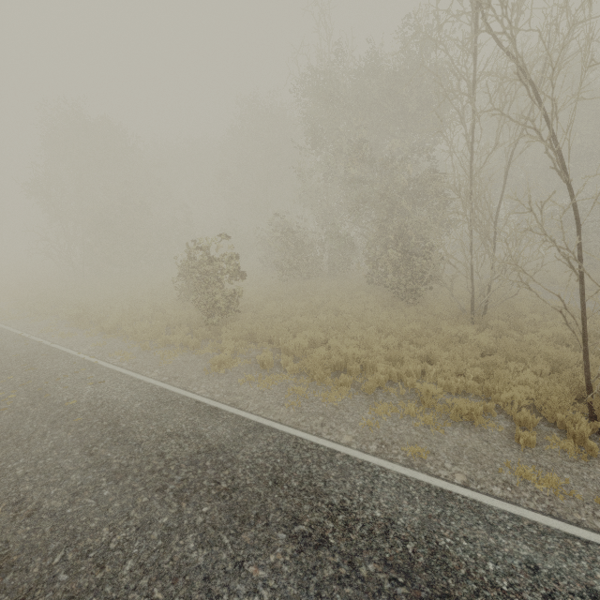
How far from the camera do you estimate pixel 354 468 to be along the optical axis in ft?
16.6

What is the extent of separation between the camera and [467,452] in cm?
556

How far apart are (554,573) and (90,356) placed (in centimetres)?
1173

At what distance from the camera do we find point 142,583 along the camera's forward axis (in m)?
3.42

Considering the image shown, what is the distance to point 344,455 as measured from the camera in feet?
17.6

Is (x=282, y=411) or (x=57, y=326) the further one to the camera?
(x=57, y=326)

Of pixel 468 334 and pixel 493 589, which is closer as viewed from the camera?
pixel 493 589

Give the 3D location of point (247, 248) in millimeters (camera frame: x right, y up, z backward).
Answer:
(-5498, 5304, -31141)

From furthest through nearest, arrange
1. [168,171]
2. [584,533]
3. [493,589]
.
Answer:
[168,171]
[584,533]
[493,589]

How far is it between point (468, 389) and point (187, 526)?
683cm

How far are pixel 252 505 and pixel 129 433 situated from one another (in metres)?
3.16

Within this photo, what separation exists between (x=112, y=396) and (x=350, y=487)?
6042 millimetres

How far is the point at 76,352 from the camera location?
33.7 ft

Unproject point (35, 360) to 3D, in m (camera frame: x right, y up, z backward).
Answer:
(-8.41, -1.92, -9.53)

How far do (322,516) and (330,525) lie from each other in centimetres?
17

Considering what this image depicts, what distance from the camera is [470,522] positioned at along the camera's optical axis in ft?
13.4

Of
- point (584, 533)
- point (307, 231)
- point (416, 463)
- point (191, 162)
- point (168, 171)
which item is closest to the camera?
point (584, 533)

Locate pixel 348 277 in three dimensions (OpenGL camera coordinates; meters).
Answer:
(3.57, 1.63, -22.16)

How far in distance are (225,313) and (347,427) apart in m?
7.07

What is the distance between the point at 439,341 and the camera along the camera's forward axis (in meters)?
9.88

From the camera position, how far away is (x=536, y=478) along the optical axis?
4.96 m

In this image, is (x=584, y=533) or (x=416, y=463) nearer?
(x=584, y=533)

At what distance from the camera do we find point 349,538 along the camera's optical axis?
3.88m
